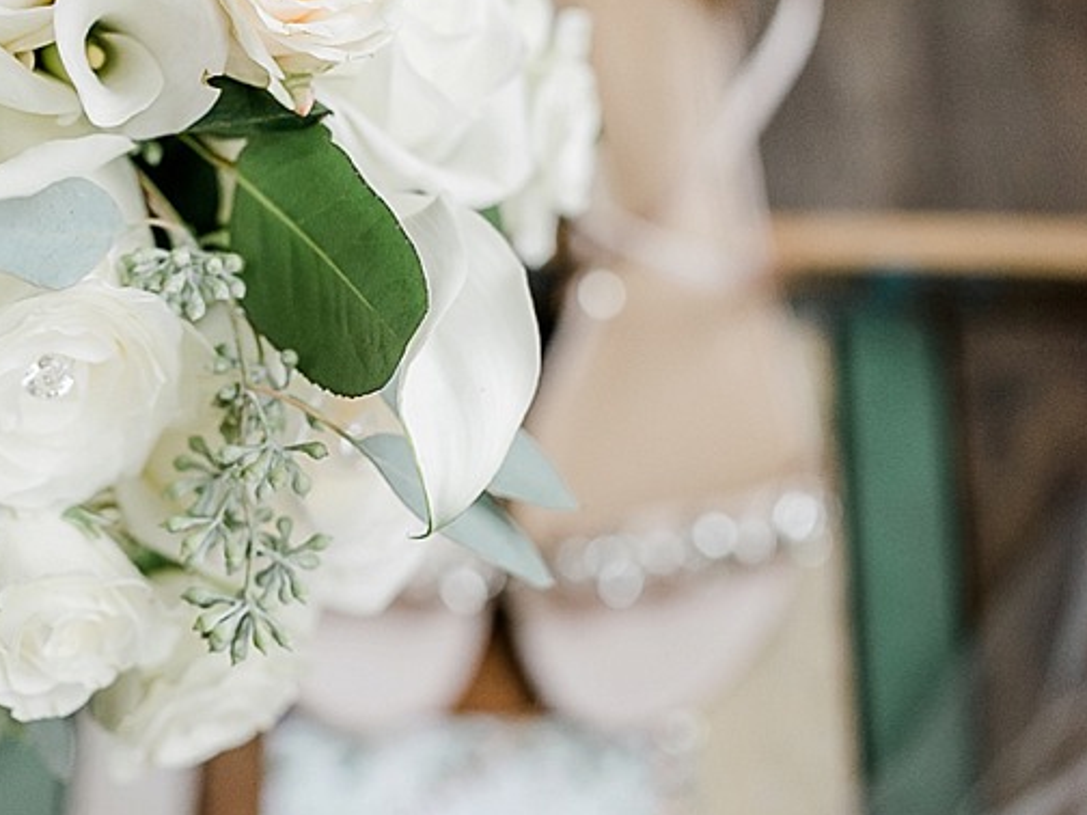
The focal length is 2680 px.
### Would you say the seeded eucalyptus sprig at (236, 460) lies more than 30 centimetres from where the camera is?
yes

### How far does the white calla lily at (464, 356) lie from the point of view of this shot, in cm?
42.2

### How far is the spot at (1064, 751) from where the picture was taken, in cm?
77.2

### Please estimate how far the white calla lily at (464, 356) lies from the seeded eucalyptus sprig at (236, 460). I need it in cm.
4.0

